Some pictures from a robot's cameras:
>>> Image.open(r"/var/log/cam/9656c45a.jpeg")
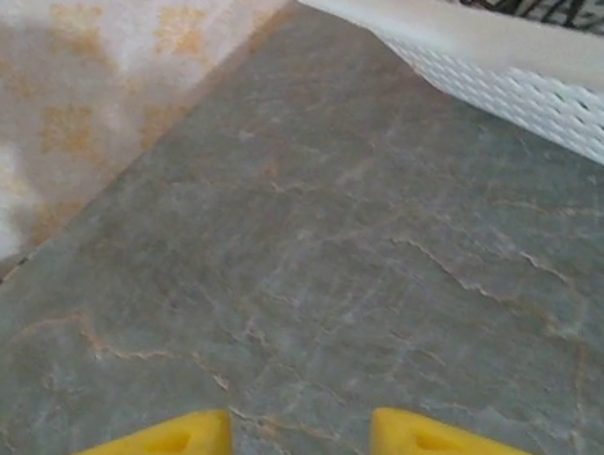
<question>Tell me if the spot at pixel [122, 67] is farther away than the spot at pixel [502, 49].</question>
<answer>Yes.</answer>
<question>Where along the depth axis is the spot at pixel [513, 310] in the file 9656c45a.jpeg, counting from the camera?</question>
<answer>23.5 cm.</answer>
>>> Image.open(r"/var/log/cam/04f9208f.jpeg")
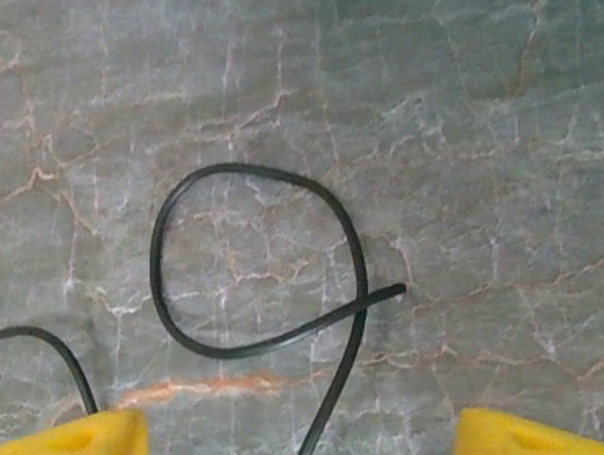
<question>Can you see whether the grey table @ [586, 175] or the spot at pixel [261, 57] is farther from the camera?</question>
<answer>The spot at pixel [261, 57].</answer>
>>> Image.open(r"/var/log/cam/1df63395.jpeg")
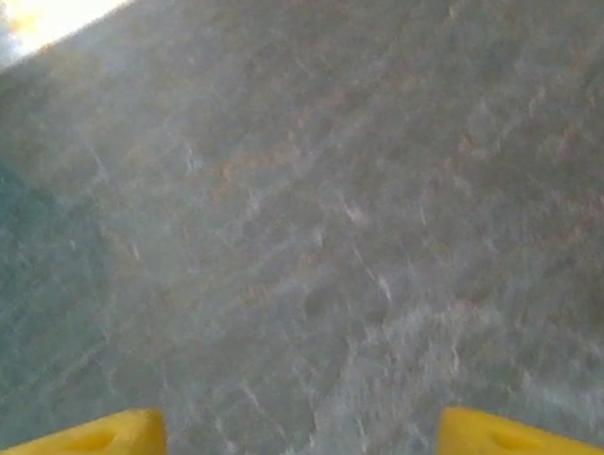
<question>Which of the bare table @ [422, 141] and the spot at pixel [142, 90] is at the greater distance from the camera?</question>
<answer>The spot at pixel [142, 90].</answer>
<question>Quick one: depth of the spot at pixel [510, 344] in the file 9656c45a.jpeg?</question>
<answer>22.7 cm.</answer>
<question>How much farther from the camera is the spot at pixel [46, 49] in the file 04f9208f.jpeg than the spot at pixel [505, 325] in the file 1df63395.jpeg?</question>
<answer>6.5 cm.</answer>
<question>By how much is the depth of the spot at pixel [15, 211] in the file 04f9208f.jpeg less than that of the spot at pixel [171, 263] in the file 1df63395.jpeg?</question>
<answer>3.9 cm.</answer>
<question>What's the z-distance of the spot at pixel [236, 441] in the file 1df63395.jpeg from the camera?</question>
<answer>21.9 cm.</answer>
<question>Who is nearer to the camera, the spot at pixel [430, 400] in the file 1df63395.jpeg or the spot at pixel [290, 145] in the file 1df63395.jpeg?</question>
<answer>The spot at pixel [430, 400] in the file 1df63395.jpeg.</answer>
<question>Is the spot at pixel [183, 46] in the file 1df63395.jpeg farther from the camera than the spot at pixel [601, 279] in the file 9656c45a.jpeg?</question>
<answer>Yes.</answer>
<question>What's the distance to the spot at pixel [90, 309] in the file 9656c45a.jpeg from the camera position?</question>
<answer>41.5 cm.</answer>
